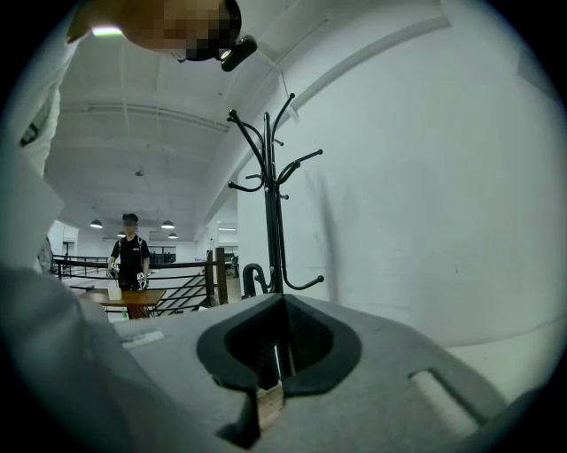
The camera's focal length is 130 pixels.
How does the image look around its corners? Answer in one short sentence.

The corners are dark, with the rounded edge of a wide-angle lens view.

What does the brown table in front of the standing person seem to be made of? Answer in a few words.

Brown wood

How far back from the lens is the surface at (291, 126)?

About 87 centimetres

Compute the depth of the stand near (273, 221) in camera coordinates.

About 42 centimetres

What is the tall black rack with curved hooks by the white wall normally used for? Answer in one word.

Hanging

